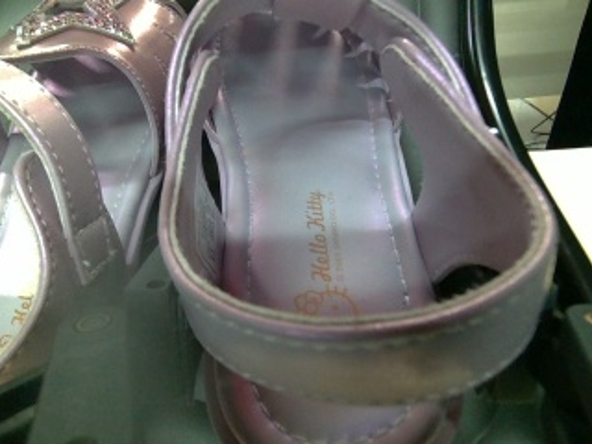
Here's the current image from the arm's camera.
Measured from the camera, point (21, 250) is 12cm away.
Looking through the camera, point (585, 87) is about 114cm away.
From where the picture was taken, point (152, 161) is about 12cm away.
